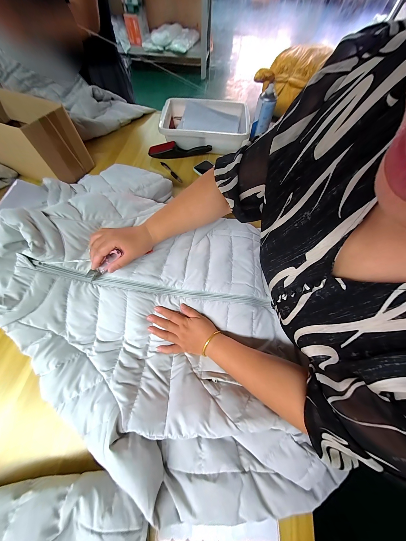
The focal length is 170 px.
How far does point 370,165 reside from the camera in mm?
164

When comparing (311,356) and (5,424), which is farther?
(5,424)

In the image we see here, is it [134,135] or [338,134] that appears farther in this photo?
[134,135]

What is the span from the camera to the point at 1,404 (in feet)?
1.175

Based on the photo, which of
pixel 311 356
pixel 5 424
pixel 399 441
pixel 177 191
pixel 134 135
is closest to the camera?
pixel 399 441

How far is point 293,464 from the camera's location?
0.896ft

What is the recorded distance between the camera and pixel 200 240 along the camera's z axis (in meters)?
0.440

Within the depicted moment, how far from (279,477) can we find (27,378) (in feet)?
1.716

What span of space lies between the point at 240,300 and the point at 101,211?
0.361 metres

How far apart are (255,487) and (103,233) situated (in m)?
0.503

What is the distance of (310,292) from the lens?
22.4 centimetres

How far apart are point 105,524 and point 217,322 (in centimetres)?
32.6

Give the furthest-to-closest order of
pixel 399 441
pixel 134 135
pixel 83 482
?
pixel 134 135 → pixel 83 482 → pixel 399 441

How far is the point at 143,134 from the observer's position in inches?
29.66

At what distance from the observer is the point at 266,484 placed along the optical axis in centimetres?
27.2

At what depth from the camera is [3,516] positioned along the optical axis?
242 millimetres

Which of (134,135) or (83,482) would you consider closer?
(83,482)

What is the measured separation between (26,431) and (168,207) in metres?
0.527

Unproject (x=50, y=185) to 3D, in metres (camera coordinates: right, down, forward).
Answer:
(-0.415, -0.231, 0.471)

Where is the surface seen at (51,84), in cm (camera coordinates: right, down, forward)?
(-67.5, -83.0, 77.3)

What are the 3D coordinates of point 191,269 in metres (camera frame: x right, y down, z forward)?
(-0.028, -0.002, 0.400)

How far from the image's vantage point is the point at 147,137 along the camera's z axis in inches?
29.41

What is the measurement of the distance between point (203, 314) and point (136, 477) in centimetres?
26.6
